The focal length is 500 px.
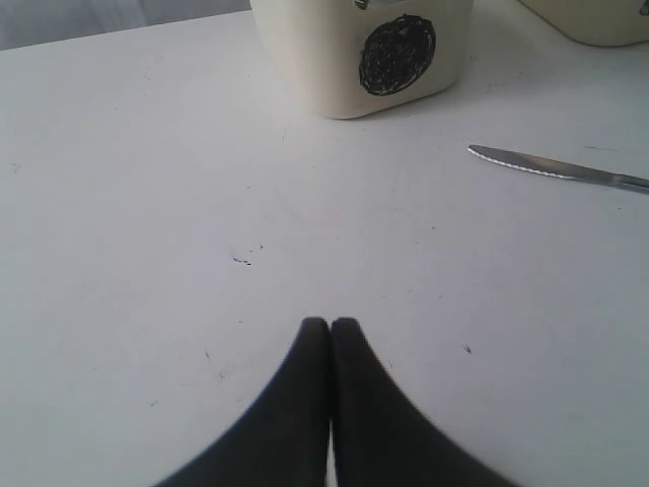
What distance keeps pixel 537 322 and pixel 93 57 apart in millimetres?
544

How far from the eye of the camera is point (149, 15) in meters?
0.667

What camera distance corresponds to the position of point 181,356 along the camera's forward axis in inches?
10.36

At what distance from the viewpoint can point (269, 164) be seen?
0.389 m

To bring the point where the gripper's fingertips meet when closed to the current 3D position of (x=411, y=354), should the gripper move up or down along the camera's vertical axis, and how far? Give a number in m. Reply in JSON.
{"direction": "down", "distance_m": 0.035}

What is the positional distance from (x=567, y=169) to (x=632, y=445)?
19.3cm

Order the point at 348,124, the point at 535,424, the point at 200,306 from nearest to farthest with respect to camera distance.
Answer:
the point at 535,424 < the point at 200,306 < the point at 348,124

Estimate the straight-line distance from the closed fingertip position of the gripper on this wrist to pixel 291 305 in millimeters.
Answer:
163

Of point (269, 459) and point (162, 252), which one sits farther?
point (162, 252)

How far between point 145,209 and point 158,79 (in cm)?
21.0

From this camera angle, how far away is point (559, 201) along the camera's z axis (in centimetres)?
32.3

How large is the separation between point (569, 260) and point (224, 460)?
26.8cm

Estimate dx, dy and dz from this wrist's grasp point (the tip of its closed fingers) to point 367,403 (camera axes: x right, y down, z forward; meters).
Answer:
(0.005, -0.003, -0.040)

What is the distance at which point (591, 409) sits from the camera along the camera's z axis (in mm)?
220

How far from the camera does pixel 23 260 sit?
1.101ft

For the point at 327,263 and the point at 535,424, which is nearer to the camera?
the point at 535,424

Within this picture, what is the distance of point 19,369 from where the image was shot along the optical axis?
269mm

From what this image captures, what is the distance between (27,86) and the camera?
0.536 metres

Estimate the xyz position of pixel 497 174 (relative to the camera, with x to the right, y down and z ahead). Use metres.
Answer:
(0.122, -0.033, 0.351)

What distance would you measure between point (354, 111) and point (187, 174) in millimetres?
145

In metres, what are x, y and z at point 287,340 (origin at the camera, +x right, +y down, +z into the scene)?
(-0.019, 0.063, 0.263)

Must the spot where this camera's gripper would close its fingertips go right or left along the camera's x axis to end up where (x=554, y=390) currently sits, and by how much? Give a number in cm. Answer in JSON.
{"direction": "right", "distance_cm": 10.3}

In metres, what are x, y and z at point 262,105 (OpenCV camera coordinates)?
(-0.056, -0.107, 0.460)

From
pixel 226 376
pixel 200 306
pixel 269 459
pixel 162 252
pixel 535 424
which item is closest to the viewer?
pixel 269 459

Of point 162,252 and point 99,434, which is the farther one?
point 162,252

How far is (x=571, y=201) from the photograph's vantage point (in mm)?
321

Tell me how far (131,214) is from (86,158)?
0.099m
